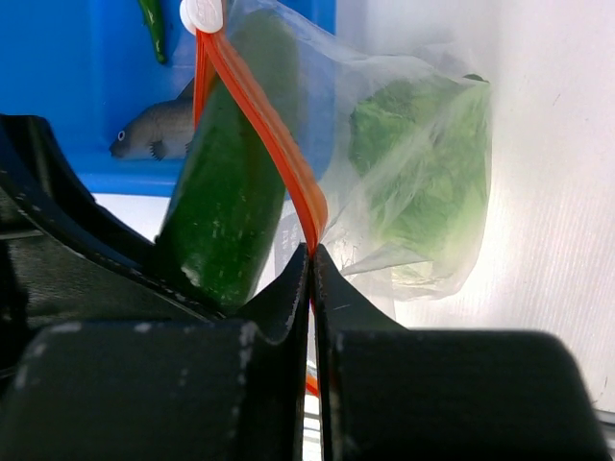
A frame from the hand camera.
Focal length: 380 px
### Say whether the point at (521, 199) sits closer to the lens than the point at (159, 202) does. Format: JSON
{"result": true}

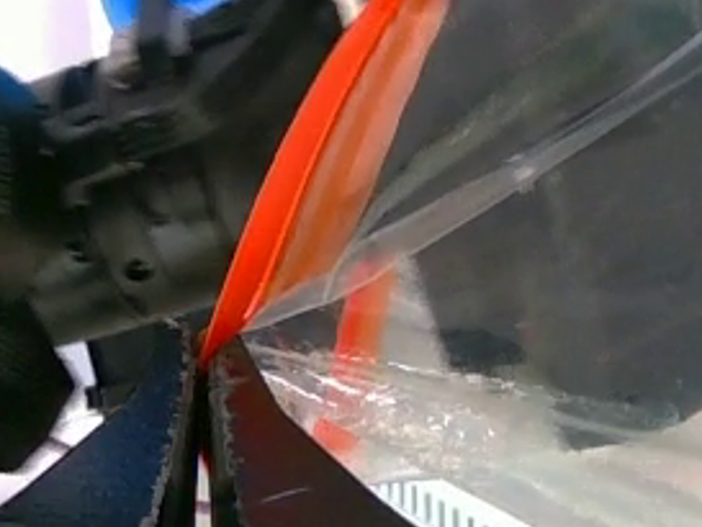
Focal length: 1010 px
### Say whether the point at (284, 183) sits closer to the lens than the point at (291, 80) does. Format: JSON
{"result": true}

